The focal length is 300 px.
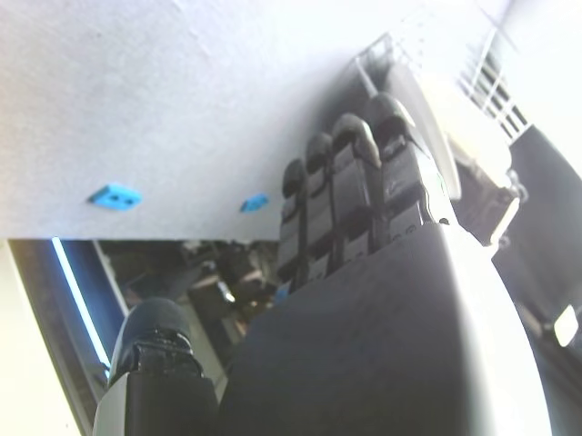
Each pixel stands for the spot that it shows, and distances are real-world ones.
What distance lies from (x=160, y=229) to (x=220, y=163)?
156 mm

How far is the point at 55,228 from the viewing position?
311mm

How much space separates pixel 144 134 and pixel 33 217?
13.7 centimetres

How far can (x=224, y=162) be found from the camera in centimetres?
37.5

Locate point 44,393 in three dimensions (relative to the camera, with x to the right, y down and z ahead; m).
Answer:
(-0.392, 0.238, 0.425)

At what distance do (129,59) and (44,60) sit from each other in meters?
0.047

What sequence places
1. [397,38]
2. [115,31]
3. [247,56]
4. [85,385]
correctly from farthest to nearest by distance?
[85,385] > [397,38] > [247,56] > [115,31]

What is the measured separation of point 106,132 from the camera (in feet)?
0.782

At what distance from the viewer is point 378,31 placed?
0.302m

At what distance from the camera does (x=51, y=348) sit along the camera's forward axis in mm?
457

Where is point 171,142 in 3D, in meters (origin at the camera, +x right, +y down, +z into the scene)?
(-0.136, -0.087, 0.291)

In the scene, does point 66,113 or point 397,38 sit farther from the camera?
point 397,38

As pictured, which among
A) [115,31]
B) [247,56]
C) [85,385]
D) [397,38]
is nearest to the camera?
[115,31]

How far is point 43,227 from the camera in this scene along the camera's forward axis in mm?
298

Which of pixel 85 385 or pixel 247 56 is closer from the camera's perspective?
pixel 247 56

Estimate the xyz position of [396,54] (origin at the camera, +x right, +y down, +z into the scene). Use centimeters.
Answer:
(9.9, -20.8, 35.1)

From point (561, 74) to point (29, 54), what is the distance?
56.3 cm

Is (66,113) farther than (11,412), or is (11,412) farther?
(11,412)

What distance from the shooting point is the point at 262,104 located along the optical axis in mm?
313

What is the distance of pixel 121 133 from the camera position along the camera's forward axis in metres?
0.248

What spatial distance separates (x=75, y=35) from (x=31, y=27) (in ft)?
0.065

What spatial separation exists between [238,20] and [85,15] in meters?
0.095

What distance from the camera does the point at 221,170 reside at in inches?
15.46
